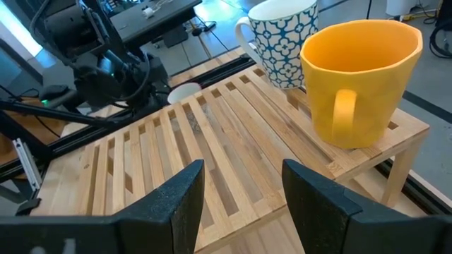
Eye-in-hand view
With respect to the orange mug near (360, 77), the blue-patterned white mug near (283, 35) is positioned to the left in the frame.
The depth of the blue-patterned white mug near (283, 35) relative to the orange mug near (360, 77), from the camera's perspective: farther.
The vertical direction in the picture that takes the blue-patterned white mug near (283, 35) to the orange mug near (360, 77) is down.
